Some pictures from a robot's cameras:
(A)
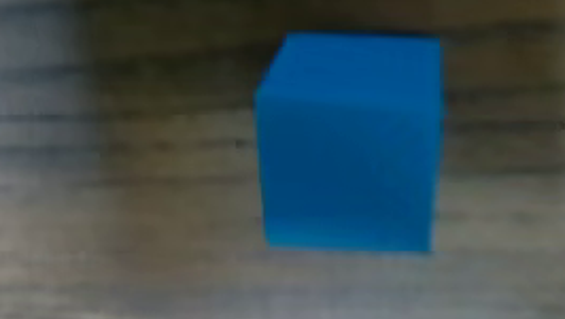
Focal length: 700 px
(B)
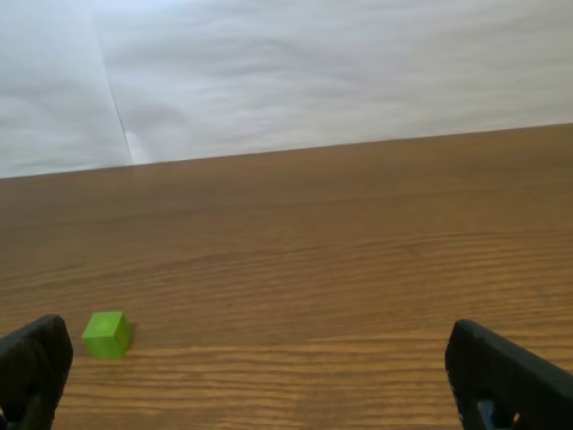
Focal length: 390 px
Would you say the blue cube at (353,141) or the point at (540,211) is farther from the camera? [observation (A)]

the point at (540,211)

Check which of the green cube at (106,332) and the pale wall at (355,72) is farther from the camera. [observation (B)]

the pale wall

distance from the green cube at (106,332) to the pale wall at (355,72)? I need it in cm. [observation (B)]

48.4 centimetres

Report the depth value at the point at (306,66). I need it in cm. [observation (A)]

10.6 centimetres

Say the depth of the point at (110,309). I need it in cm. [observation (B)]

35.6 centimetres

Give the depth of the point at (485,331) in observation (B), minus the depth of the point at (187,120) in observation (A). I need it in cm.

-3.9 centimetres

